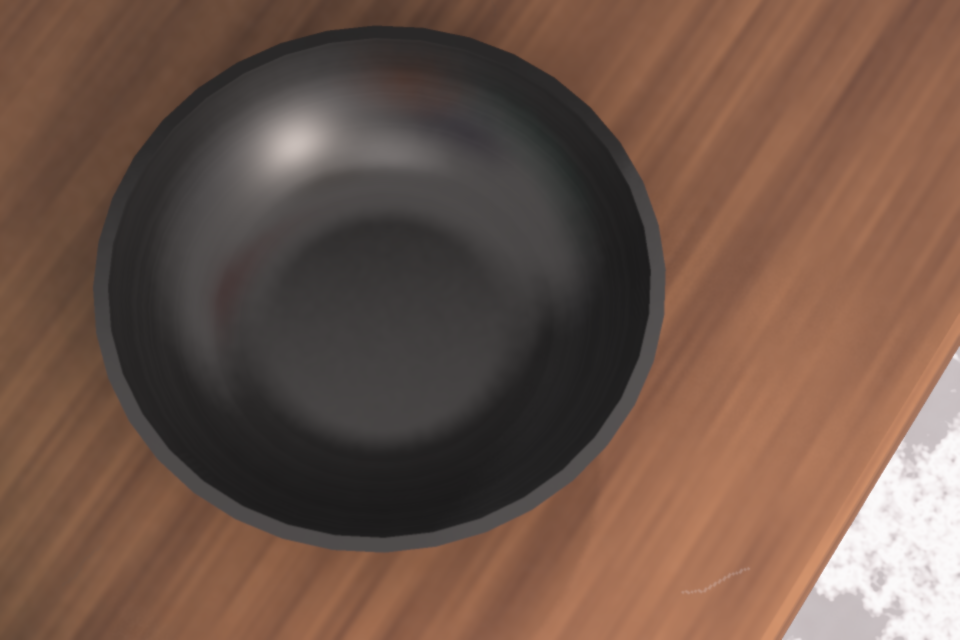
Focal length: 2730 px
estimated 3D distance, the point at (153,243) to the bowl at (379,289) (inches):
2
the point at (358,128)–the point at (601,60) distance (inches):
2
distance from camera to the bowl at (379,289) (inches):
23
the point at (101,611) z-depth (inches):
22
